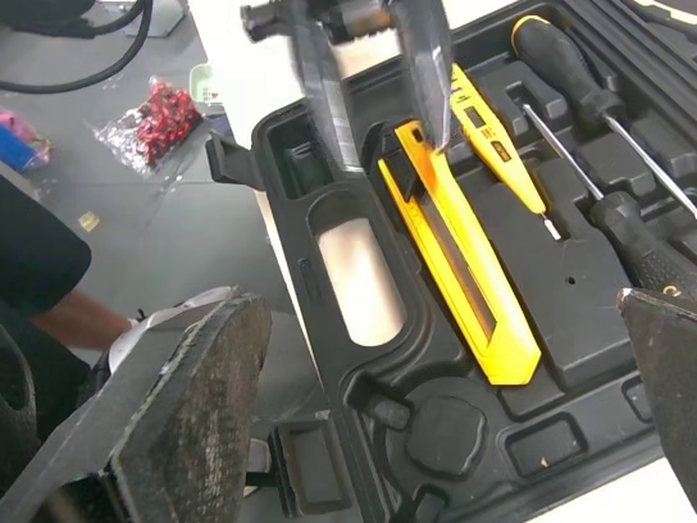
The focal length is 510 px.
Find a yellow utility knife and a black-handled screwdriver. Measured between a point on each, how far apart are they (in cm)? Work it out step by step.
Yellow utility knife: at (445, 230), depth: about 21.8 cm
Black-handled screwdriver: at (542, 44), depth: about 25.6 cm
Gap in the image plane: about 11.0 cm
Depth gap = 25.6 - 21.8 = 3.8 cm
Total distance = sqrt(gap in the image plane^2 + depth gap^2) = sqrt(11.0^2 + 3.8^2) = 11.6 cm
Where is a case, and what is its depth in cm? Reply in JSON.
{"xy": [456, 456], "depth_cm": 17.6}
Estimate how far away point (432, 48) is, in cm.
16.4
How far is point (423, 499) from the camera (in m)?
0.174
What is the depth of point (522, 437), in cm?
18.0
